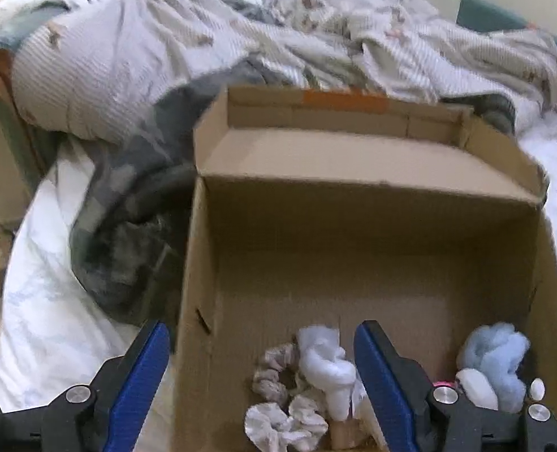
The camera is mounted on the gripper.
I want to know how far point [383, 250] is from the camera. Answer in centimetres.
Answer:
Around 31.5 centimetres.
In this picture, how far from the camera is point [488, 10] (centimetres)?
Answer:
Around 103.4 centimetres.
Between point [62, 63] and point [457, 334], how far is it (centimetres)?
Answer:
Around 54.8 centimetres.
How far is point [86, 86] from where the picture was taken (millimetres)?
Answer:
Around 370 millimetres.
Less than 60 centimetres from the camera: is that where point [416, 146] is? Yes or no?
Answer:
Yes.
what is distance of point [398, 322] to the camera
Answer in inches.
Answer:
Around 11.3 inches.
